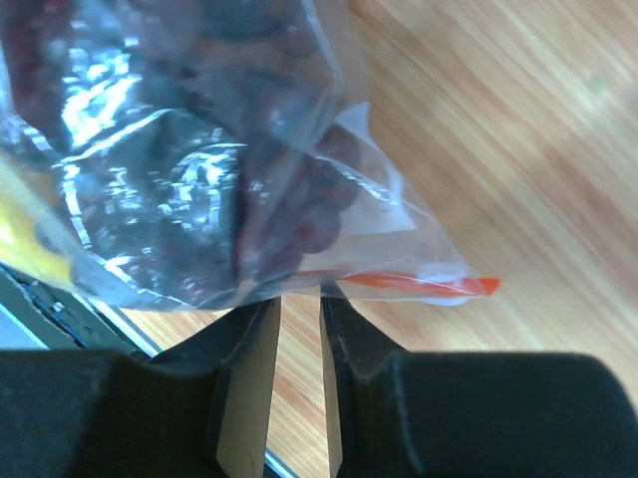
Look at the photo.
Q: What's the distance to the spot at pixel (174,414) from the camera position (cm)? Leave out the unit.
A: 5.1
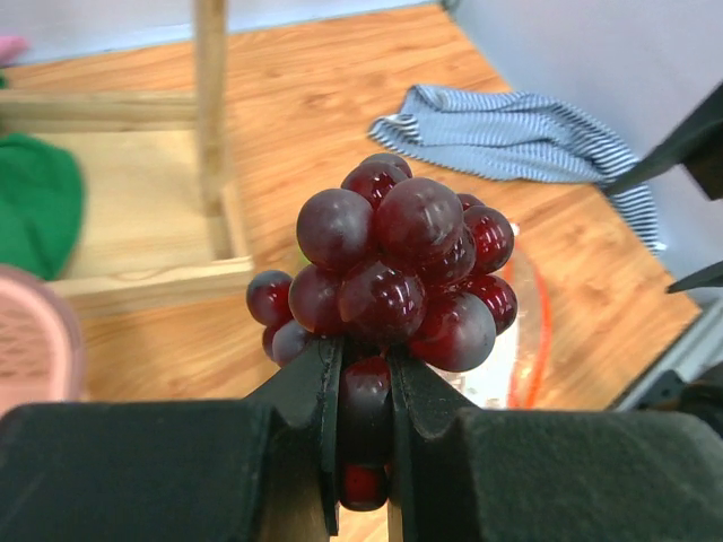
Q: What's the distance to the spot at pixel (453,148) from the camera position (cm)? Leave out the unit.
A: 64.5
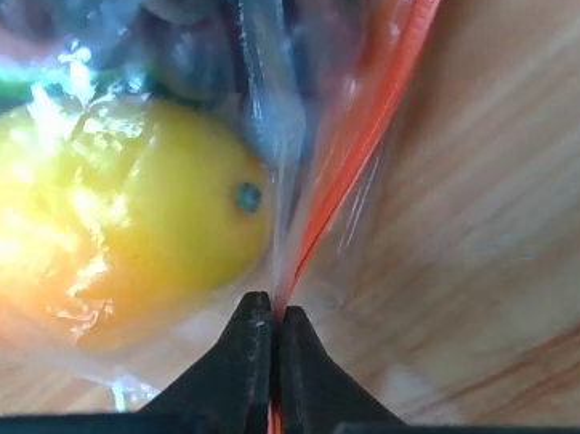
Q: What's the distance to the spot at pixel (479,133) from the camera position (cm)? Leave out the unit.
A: 13.6
